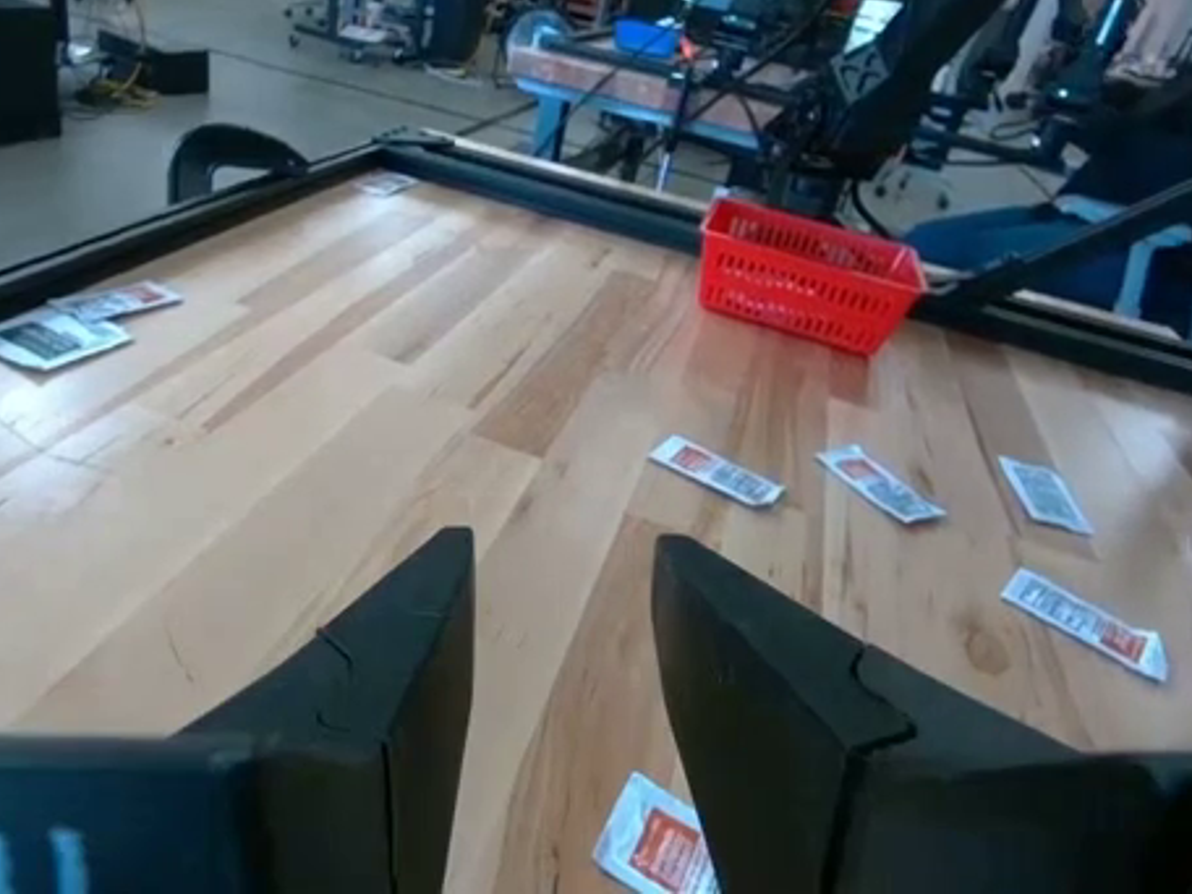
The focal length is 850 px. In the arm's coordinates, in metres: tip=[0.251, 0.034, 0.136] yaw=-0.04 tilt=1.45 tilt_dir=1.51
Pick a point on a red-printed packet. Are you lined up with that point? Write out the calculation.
Red-printed packet: at (649, 850)
Spot straight below the gripper: below the picture
Offset right in the picture ≈ 0.058 m
Offset up in the picture ≈ 0.069 m
Picture right, in the arm's axes = (cos(yaw), sin(yaw)) = (cos(-0.04), sin(-0.04)) = (0.999, -0.040)
Picture up, in the arm's axes = (-sin(yaw), cos(yaw)) = (0.040, 0.999)
Move = offset right · picture right + offset up · picture up = 0.058 · (0.999, -0.040) + 0.069 · (0.040, 0.999) = (0.061, 0.067) m
New position = tip + move = (0.251, 0.034) + (0.061, 0.067) = (0.312, 0.101) m
Length of the move = √(0.061² + 0.067²) = 0.091 m
Lined up (within 0.02 m)? 0.091 ≥ 0.02, so no
